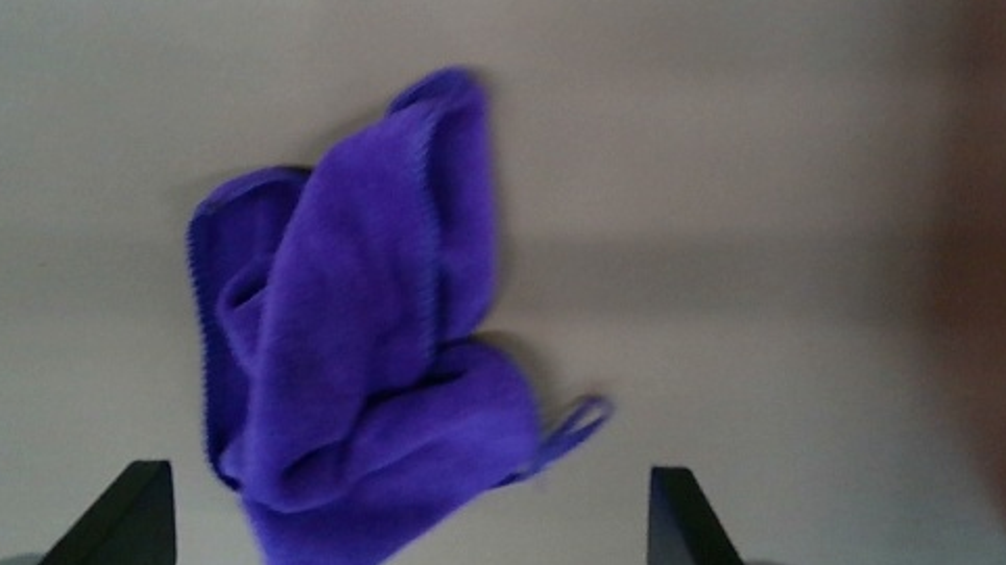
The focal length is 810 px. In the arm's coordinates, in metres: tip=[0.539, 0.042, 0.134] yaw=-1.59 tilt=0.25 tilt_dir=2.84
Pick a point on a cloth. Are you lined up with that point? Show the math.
Cloth: pixel (364, 415)
Where the gripper would land: (461, 239)
Error right in the image ≈ -0.033 m
Error up in the image ≈ -0.055 m
Image right, in the arm's axes = (cos(yaw), sin(yaw)) = (cos(-1.59), sin(-1.59)) = (-0.019, -1.000)
Image up, in the arm's axes = (-sin(yaw), cos(yaw)) = (1.000, -0.019)
Move = error right × image right + error up × image up = -0.033 × (-0.019, -1.000) + (-0.055) × (1.000, -0.019) = (-0.054, 0.034) m
Target = tip + move = (0.539, 0.042) + (-0.054, 0.034) = (0.485, 0.076) m
Length of the move = √((-0.054)² + 0.034²) = 0.064 m
Lined up (within 0.02 m)? 0.064 ≥ 0.02, so no
